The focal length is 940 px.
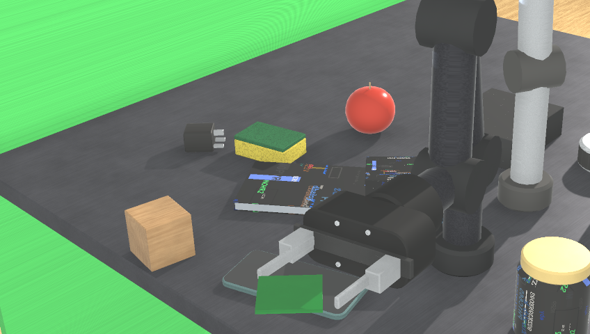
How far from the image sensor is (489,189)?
1.28m

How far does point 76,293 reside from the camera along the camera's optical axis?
1641 mm

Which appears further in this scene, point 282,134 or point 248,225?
point 282,134

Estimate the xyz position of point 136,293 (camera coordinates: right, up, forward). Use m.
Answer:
(-0.292, -0.233, 1.740)

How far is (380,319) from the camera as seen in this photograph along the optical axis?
3.395 feet

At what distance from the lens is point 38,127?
1.49m

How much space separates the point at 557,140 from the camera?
1.40 metres

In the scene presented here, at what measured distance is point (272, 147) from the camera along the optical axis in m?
1.36

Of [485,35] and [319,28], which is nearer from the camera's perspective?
[485,35]

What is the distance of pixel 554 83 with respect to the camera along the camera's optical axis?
1.15 metres

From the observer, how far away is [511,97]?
4.710 feet

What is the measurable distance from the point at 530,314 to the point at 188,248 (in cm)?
42.2

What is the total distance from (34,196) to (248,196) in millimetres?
308

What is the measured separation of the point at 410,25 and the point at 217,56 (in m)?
0.42

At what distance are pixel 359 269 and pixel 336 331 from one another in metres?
0.17

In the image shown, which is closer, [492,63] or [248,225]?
[248,225]

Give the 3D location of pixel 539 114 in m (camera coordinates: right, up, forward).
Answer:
(0.303, 0.065, 1.171)

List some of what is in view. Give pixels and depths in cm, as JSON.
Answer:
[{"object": "jar", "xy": [552, 287], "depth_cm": 93.3}, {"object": "tile", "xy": [289, 294], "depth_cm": 79.8}, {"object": "cube", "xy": [160, 233], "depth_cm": 112.5}, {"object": "sponge", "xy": [270, 143], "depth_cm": 136.5}]
